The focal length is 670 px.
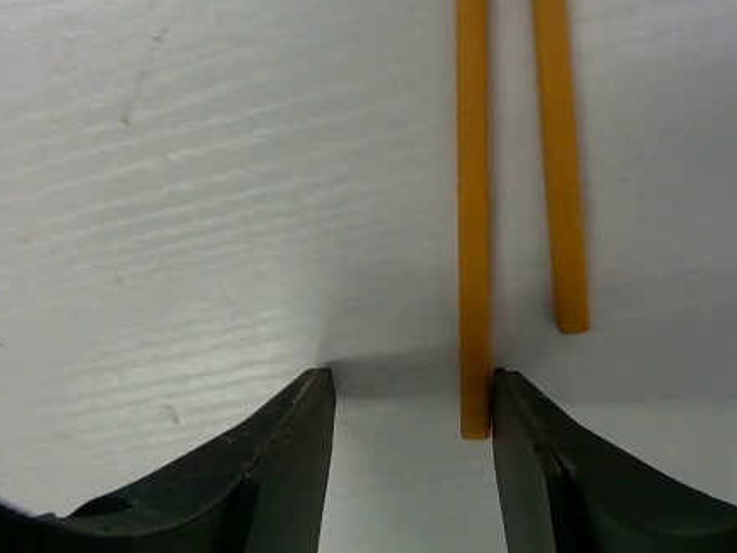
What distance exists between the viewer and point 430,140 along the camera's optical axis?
129mm

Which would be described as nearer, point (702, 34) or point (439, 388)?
point (702, 34)

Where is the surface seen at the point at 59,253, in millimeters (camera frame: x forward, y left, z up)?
(145, 65, 5)

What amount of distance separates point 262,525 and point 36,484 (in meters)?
0.106

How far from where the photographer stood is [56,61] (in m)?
0.131

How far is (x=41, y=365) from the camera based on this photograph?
0.155m

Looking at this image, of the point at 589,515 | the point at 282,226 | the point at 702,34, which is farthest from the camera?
the point at 282,226

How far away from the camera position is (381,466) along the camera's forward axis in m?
0.155

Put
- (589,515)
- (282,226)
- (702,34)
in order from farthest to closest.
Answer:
1. (282,226)
2. (702,34)
3. (589,515)

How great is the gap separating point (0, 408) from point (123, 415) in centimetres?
3.0

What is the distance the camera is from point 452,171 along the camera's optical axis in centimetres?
13.0

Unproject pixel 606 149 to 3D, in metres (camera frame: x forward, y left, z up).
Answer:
(0.125, -0.046, 0.024)

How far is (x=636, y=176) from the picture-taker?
12.6 cm

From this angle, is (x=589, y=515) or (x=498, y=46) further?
(x=498, y=46)

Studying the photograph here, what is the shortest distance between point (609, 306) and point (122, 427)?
0.375ft

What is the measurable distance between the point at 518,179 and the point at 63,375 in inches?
4.36

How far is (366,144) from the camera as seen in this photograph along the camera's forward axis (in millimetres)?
130

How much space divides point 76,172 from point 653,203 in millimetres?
116

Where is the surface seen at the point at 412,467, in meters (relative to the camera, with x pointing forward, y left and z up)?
(0.154, -0.010, -0.045)

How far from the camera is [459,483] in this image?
0.154 m

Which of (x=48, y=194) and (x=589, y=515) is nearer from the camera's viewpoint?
(x=589, y=515)

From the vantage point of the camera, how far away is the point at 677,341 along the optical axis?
0.137 metres

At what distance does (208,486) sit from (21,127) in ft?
0.300
